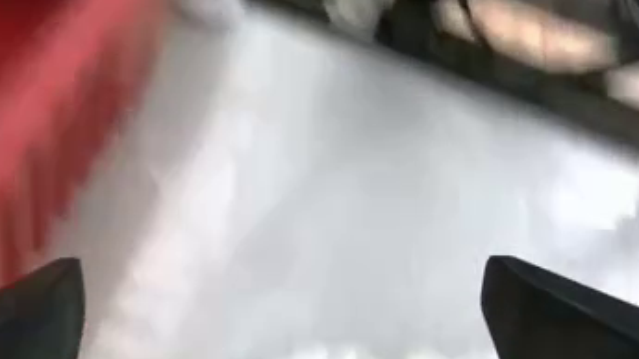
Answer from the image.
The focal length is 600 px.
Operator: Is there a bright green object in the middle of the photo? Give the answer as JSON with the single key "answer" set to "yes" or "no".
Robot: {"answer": "no"}
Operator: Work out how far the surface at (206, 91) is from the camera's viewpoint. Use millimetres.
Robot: 565 mm.
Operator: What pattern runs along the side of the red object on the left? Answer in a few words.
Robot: Ridges or vertical stripes
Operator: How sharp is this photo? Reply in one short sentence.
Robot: The photo is very blurry, so most details are smeared.
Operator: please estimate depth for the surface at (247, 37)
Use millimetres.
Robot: 635 mm.
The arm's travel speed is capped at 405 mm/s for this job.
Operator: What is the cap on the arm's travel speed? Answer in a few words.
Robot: 405 mm/s
